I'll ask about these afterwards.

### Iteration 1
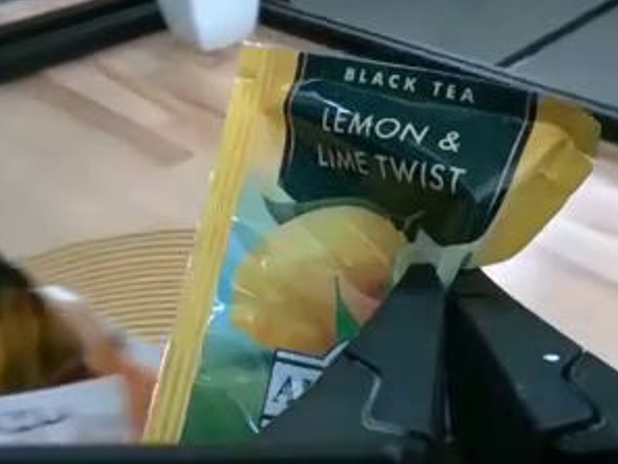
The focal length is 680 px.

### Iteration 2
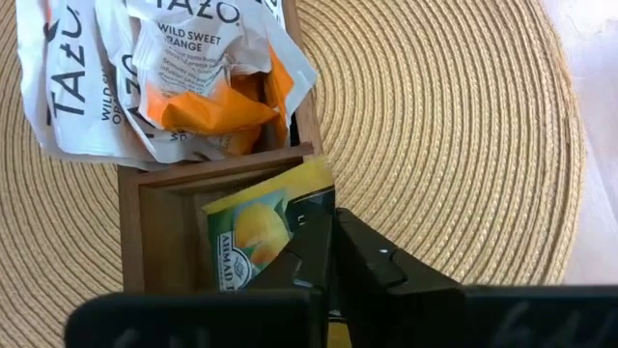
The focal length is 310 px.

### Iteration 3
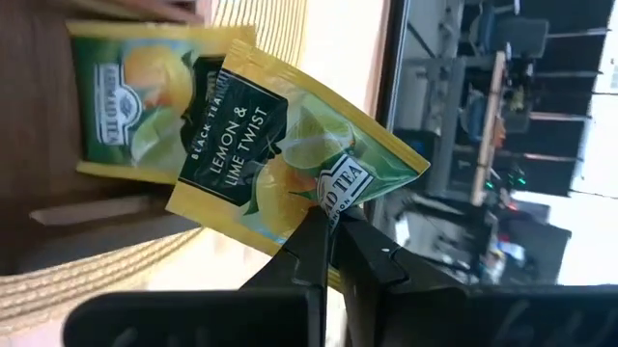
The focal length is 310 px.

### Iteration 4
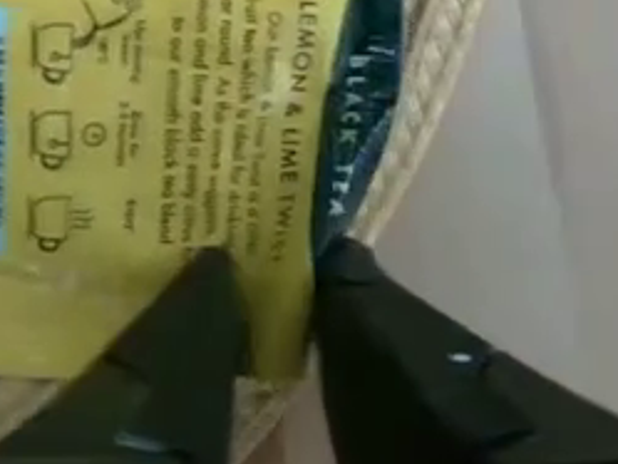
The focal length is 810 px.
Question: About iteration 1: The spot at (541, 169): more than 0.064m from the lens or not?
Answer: yep

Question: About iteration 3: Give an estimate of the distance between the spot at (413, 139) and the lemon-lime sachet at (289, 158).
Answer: I'd say 2.766m.

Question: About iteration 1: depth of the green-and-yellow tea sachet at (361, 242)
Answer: 0.103m.

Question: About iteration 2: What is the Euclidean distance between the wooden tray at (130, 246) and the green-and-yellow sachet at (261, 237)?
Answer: Around 0.047m, point to point.

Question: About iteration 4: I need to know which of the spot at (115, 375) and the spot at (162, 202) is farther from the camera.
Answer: The spot at (162, 202) sits farther back.

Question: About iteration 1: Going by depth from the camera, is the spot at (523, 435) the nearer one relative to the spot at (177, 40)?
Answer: yep

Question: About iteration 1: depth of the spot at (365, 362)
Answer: Close to 0.072m.

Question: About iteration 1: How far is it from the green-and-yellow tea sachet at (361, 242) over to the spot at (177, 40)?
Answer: approx 0.537m

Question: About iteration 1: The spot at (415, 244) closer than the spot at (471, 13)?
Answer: yep

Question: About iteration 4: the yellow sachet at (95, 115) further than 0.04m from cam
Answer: yep

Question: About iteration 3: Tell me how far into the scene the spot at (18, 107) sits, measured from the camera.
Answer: Somewhere near 0.119m.

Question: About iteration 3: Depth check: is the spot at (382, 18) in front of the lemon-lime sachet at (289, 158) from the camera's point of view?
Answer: nope

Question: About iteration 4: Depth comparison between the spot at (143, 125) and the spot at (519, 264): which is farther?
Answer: The spot at (519, 264), it's more distant.

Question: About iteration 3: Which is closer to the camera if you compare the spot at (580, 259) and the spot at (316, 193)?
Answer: the spot at (316, 193)

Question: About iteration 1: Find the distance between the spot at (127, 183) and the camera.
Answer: 0.417m from the camera.

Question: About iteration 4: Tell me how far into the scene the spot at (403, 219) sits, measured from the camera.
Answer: The depth is 0.115m.

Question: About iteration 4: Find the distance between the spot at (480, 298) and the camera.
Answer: Maybe 0.117m.

